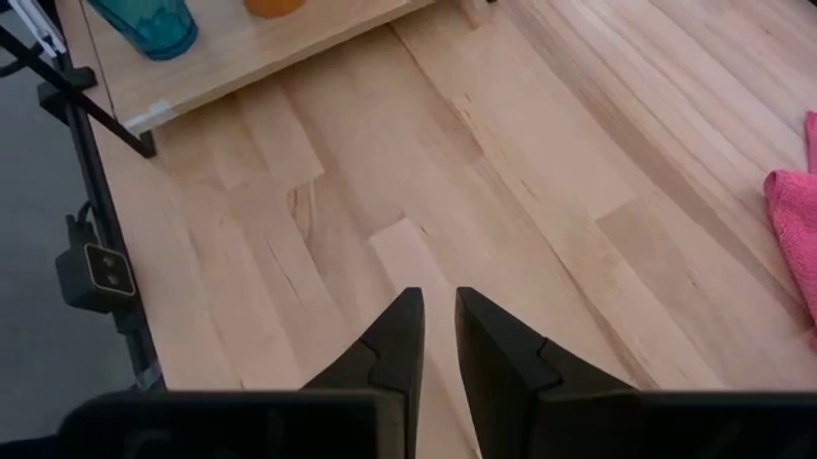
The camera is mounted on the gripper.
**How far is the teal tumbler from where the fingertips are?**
Roughly 16 inches

